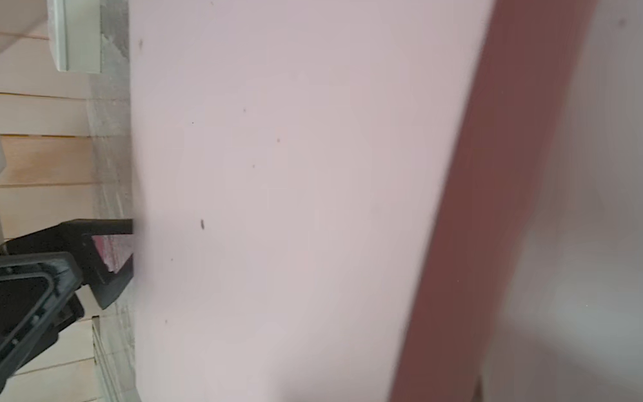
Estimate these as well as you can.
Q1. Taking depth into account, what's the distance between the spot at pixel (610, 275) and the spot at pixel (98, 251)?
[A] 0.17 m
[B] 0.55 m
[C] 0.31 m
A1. C

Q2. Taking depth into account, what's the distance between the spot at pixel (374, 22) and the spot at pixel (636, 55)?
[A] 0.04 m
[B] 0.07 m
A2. A

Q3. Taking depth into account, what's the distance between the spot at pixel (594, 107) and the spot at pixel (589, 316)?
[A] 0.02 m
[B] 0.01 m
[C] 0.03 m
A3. C

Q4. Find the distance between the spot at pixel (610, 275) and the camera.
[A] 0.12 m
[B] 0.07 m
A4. B

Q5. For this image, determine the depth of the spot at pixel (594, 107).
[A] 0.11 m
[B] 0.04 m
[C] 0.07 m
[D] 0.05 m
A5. C

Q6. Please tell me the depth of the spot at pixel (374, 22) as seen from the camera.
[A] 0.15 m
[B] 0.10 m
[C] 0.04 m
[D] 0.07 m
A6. D

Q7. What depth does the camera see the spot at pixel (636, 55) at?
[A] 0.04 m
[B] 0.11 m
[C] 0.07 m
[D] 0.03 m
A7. C

